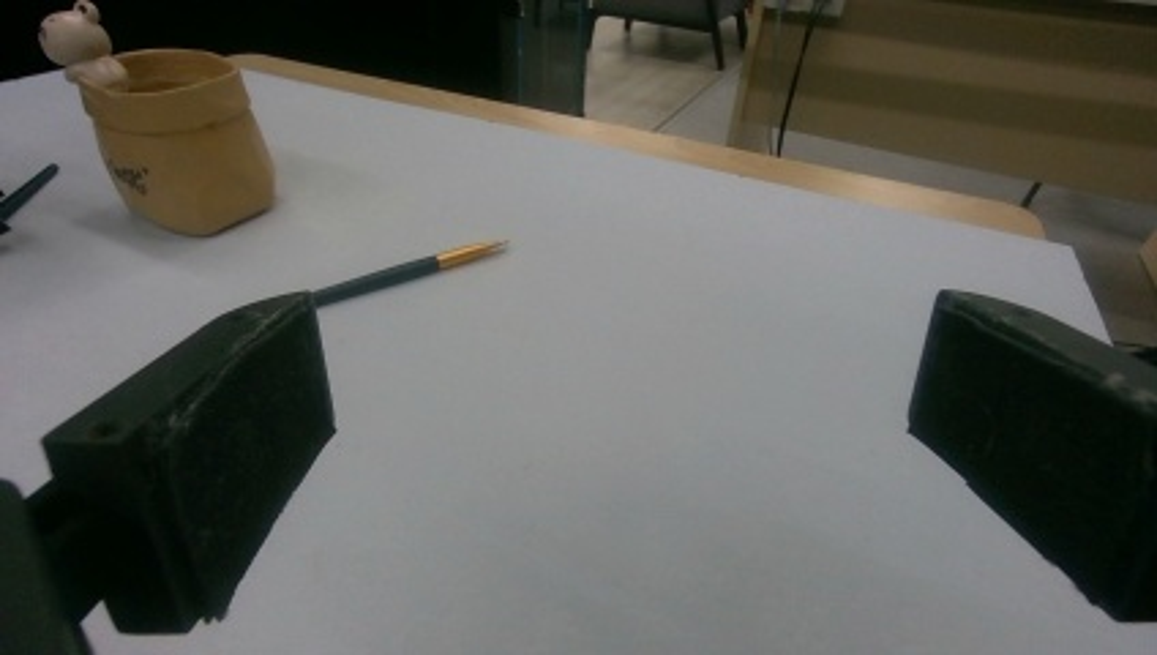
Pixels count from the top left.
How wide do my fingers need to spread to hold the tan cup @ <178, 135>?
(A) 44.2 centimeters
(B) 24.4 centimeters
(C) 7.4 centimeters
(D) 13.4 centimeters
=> (C)
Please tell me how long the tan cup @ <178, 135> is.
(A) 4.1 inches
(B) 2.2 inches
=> (A)
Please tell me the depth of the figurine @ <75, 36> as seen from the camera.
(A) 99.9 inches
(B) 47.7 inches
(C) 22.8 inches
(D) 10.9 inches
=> (D)
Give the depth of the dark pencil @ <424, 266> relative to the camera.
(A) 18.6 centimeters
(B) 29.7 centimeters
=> (B)
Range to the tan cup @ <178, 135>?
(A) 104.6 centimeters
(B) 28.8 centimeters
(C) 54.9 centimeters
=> (B)
